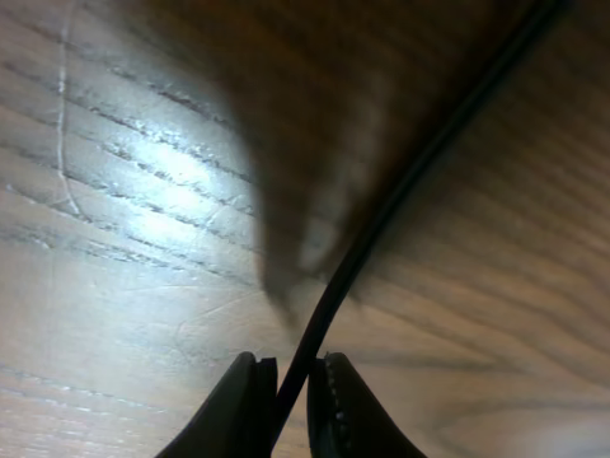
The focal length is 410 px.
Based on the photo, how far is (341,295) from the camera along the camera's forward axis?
3.96 inches

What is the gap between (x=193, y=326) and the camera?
11.0cm

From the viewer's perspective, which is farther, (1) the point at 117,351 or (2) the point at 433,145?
(1) the point at 117,351

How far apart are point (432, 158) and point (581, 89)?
2.6 cm

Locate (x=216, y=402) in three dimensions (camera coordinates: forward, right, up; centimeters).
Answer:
(6.9, -1.5, -2.9)

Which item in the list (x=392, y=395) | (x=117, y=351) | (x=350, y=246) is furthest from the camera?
(x=392, y=395)

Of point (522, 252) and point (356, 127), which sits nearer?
point (356, 127)

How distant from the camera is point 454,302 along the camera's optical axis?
0.109 m

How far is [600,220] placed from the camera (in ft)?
0.299

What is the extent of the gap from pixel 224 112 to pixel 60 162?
3.2cm

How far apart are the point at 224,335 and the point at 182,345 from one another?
0.013 m

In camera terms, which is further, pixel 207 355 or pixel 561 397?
pixel 561 397

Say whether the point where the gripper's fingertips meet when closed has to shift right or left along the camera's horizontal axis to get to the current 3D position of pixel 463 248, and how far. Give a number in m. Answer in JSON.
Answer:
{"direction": "right", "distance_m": 0.040}

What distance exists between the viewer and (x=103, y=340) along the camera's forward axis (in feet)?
0.369

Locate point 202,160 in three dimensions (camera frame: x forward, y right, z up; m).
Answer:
(0.075, -0.019, 0.012)

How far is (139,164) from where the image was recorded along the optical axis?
7.4 cm

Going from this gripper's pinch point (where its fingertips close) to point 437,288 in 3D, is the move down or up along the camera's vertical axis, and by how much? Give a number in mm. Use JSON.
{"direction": "up", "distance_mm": 19}

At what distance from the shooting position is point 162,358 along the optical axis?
4.74 inches

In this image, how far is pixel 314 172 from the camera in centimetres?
7.8

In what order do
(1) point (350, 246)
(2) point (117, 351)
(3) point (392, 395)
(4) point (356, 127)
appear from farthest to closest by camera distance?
1. (3) point (392, 395)
2. (2) point (117, 351)
3. (1) point (350, 246)
4. (4) point (356, 127)

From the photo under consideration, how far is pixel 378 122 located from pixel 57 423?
0.157m

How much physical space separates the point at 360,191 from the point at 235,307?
46mm

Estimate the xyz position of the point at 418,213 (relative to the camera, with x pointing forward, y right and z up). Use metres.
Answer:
(0.087, 0.024, 0.003)

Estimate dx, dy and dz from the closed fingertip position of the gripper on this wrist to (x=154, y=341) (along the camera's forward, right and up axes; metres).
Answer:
(0.019, -0.038, 0.002)

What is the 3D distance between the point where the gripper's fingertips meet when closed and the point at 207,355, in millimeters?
36

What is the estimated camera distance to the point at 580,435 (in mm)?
182
